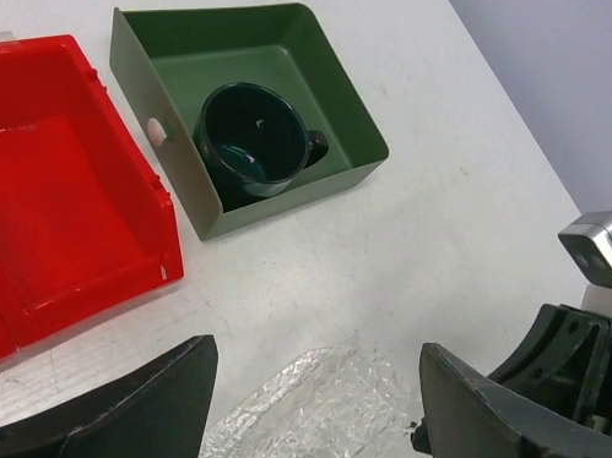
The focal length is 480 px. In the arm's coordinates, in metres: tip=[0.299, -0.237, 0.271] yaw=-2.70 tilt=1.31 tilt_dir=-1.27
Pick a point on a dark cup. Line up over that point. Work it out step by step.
Dark cup: at (255, 137)
Where the gripper would land: (165, 430)
Gap right in the image: about 0.033 m
Gap up in the image: about 0.250 m
Image right, in the arm's axes = (cos(yaw), sin(yaw)) = (cos(-2.70), sin(-2.70)) = (-0.904, -0.427)
Image up, in the arm's axes = (-sin(yaw), cos(yaw)) = (0.427, -0.904)
Move = gap right * image right + gap up * image up = 0.033 * (-0.904, -0.427) + 0.250 * (0.427, -0.904) = (0.077, -0.240) m
New position = tip + move = (0.299, -0.237) + (0.077, -0.240) = (0.376, -0.477) m
Length of the move = sqrt(0.077^2 + (-0.240)^2) = 0.252 m
Lined up to begin with (within 0.02 m)? 0.252 >= 0.02, so no
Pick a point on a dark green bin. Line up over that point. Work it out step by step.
Dark green bin: at (335, 107)
Where the gripper would land: (165, 430)
Gap right in the image: about 0.117 m
Gap up in the image: about 0.333 m
Image right, in the arm's axes = (cos(yaw), sin(yaw)) = (cos(-2.70), sin(-2.70)) = (-0.904, -0.427)
Image up, in the arm's axes = (-sin(yaw), cos(yaw)) = (0.427, -0.904)
Move = gap right * image right + gap up * image up = 0.117 * (-0.904, -0.427) + 0.333 * (0.427, -0.904) = (0.036, -0.351) m
New position = tip + move = (0.299, -0.237) + (0.036, -0.351) = (0.335, -0.588) m
Length of the move = sqrt(0.036^2 + (-0.351)^2) = 0.353 m
Lined up to begin with (within 0.02 m)? 0.353 >= 0.02, so no
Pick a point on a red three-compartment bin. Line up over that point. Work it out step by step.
Red three-compartment bin: at (28, 217)
Where the gripper would land: (165, 430)
Gap right in the image: about -0.121 m
Gap up in the image: about 0.144 m
Image right, in the arm's axes = (cos(yaw), sin(yaw)) = (cos(-2.70), sin(-2.70)) = (-0.904, -0.427)
Image up, in the arm's axes = (-sin(yaw), cos(yaw)) = (0.427, -0.904)
Move = gap right * image right + gap up * image up = -0.121 * (-0.904, -0.427) + 0.144 * (0.427, -0.904) = (0.171, -0.079) m
New position = tip + move = (0.299, -0.237) + (0.171, -0.079) = (0.470, -0.316) m
Length of the move = sqrt(0.171^2 + (-0.079)^2) = 0.188 m
Lined up to begin with (within 0.02 m)? 0.188 >= 0.02, so no
